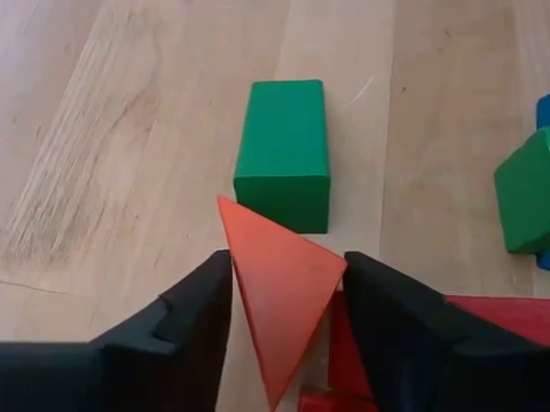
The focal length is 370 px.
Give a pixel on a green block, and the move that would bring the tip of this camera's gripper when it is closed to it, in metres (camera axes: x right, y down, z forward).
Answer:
(283, 149), offset (-0.001, -0.038, 0.010)

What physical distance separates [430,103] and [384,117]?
1.9 centimetres

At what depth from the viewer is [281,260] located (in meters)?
0.10

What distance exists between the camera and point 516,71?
0.15 metres

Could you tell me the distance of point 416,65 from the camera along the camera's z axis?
0.15 m

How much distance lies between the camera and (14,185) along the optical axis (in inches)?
5.70

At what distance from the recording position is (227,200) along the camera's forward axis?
10.5cm

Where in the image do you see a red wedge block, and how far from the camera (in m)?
(279,285), 0.096 m

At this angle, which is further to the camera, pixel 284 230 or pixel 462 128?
pixel 462 128

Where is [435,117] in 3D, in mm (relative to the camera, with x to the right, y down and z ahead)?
(61, -34, 144)

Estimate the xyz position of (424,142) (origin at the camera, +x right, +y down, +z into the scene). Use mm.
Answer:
(55, -23, 140)

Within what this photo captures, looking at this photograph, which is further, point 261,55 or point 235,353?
point 261,55

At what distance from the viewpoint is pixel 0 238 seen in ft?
0.45

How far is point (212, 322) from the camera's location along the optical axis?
78 mm

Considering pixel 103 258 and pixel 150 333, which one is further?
pixel 103 258

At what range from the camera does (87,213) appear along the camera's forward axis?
0.454ft

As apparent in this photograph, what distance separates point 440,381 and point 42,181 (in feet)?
0.50

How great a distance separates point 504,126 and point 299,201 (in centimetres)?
8.4

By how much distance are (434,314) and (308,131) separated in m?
0.07
